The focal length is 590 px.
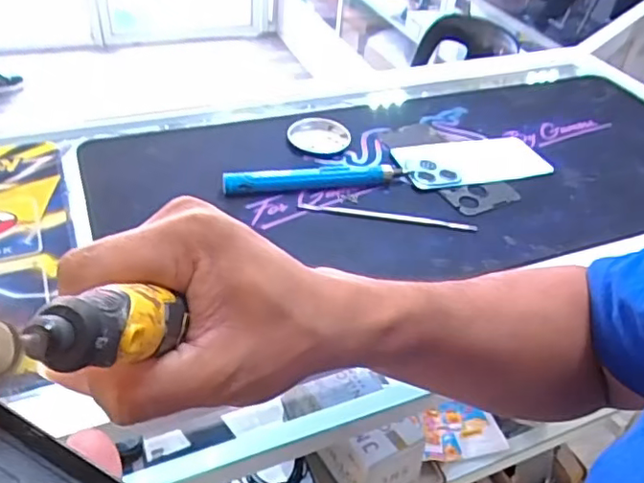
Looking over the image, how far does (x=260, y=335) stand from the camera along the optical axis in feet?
0.732

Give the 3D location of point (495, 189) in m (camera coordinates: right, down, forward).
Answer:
(0.173, -0.052, 0.589)

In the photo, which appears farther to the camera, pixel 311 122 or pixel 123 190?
pixel 311 122

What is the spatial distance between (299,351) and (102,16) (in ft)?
8.674

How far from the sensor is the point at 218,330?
0.218 metres

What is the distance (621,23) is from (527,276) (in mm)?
832

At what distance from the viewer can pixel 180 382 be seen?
0.674 feet

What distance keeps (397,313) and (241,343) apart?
0.301ft

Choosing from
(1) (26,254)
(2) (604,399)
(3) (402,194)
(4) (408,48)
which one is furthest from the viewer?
(4) (408,48)

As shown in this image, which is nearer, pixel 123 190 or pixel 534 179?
pixel 123 190

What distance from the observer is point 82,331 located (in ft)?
0.510

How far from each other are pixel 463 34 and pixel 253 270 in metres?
1.837

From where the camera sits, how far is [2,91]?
2166 millimetres

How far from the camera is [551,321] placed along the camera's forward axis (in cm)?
35.0

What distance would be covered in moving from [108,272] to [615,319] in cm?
28.1

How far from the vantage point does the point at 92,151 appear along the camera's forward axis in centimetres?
57.7

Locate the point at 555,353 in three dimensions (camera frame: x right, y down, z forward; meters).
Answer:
(0.138, 0.066, 0.349)

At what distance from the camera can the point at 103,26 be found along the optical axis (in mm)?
2562

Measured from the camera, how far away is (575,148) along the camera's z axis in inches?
26.40

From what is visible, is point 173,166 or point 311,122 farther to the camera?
point 311,122

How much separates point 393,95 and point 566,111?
0.215 meters

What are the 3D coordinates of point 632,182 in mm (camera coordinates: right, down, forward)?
(323, -61, 616)

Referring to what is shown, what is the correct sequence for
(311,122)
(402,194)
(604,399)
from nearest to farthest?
(604,399) → (402,194) → (311,122)
